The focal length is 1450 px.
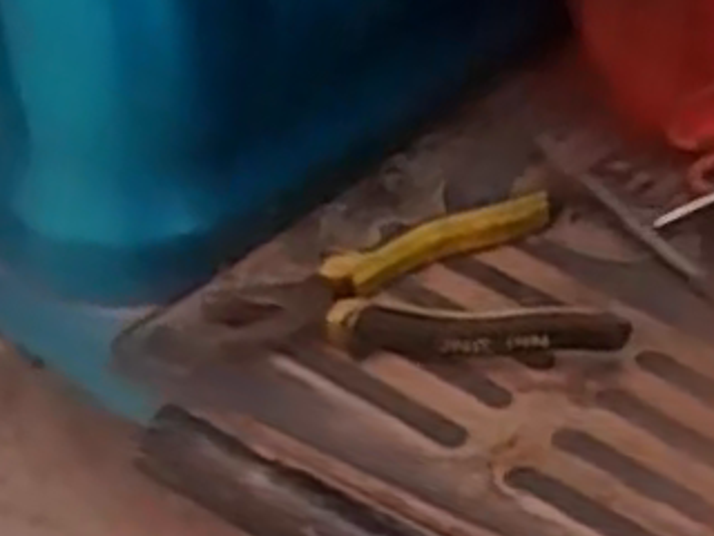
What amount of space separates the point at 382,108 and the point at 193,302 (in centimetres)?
14.3

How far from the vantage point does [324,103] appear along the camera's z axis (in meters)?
0.70

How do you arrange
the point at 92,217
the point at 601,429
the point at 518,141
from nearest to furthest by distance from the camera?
the point at 601,429 < the point at 92,217 < the point at 518,141

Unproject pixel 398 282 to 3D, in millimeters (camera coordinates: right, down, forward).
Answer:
(20, 7, 709)

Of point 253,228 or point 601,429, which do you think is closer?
point 601,429

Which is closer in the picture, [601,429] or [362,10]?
[601,429]

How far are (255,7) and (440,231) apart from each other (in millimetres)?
146

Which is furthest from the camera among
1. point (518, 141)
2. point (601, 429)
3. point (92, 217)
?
point (518, 141)

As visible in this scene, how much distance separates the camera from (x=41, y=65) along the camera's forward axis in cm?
65.6

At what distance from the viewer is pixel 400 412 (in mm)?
630

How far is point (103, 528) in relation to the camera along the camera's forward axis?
946 millimetres

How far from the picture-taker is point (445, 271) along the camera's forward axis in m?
0.72

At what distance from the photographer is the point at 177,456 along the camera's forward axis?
630 mm

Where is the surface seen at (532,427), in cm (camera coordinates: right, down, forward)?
(7.6, 6.9, 62.5)

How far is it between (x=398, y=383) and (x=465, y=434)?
0.130 ft

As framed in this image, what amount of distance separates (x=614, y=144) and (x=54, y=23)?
30.0 centimetres

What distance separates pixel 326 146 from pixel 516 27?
15.0 cm

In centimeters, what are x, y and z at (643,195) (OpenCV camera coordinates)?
(15.1, -3.8, 75.9)

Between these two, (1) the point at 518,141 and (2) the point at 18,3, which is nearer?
(2) the point at 18,3

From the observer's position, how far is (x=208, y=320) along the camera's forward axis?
2.211 feet

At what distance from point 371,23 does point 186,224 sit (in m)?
0.14

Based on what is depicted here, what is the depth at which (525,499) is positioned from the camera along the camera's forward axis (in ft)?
1.92

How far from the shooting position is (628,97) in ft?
2.51
